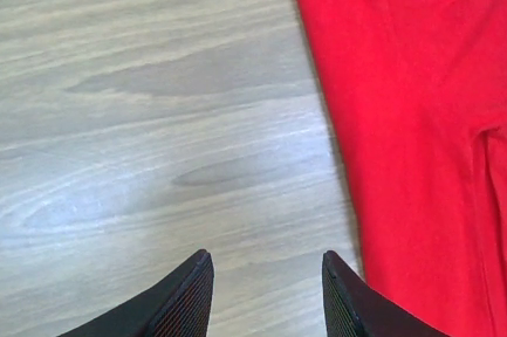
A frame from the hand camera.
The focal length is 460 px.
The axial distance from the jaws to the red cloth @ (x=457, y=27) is 24 cm.
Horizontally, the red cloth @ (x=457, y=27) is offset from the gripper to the right.
